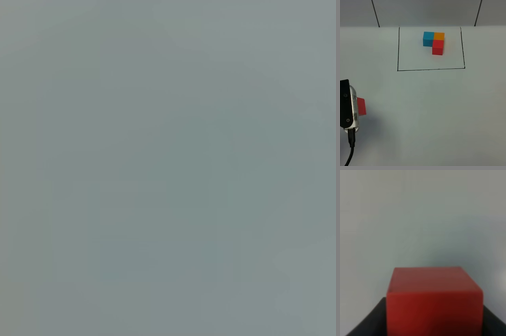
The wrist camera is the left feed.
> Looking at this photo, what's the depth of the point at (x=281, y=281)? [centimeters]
Roughly 40.0 cm.
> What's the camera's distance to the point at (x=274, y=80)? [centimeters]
47.4 cm or so.
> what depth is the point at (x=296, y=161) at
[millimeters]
440 mm from the camera.
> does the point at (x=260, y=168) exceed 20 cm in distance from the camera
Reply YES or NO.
YES.
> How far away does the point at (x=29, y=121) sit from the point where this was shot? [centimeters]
The camera is 46.4 cm from the point at (x=29, y=121).
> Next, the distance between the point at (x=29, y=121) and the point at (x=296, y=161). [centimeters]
The distance is about 13.1 cm.
